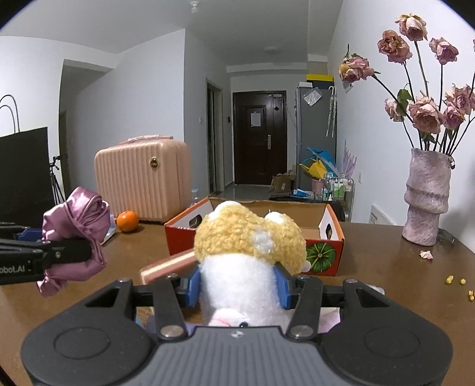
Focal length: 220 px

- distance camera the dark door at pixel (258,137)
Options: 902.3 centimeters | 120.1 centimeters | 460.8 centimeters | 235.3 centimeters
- 460.8 centimeters
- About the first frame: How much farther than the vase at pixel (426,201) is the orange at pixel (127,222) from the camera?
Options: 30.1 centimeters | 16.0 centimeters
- 16.0 centimeters
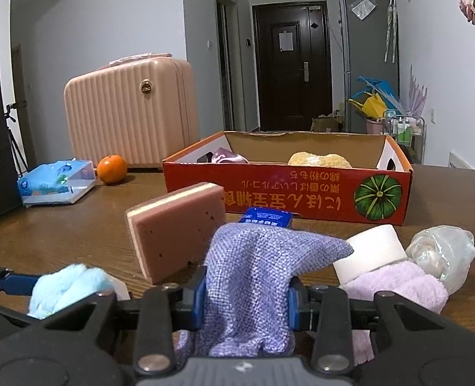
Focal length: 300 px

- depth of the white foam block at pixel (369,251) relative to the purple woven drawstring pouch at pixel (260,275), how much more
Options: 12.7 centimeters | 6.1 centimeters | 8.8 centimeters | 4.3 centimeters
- 8.8 centimeters
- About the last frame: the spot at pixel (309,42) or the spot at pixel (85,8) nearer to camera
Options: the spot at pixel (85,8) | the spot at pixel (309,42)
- the spot at pixel (85,8)
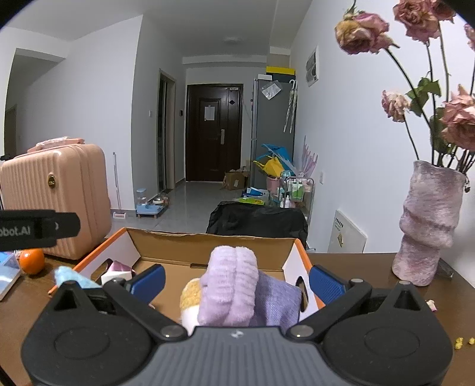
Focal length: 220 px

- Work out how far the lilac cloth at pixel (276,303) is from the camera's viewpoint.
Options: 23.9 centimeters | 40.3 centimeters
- 23.9 centimeters
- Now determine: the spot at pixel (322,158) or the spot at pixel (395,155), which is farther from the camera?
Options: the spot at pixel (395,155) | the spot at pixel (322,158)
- the spot at pixel (322,158)
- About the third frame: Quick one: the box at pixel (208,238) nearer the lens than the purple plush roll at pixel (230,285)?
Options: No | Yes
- No
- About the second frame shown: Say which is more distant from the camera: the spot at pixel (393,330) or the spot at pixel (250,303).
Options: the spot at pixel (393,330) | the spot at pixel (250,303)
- the spot at pixel (250,303)
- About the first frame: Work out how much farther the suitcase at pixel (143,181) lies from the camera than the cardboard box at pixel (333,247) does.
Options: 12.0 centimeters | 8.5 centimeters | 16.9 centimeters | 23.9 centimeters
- 23.9 centimeters
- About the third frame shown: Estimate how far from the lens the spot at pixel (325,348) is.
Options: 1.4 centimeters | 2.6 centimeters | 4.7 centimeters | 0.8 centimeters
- 4.7 centimeters
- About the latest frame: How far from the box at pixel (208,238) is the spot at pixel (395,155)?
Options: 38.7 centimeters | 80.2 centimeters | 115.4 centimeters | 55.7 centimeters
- 80.2 centimeters
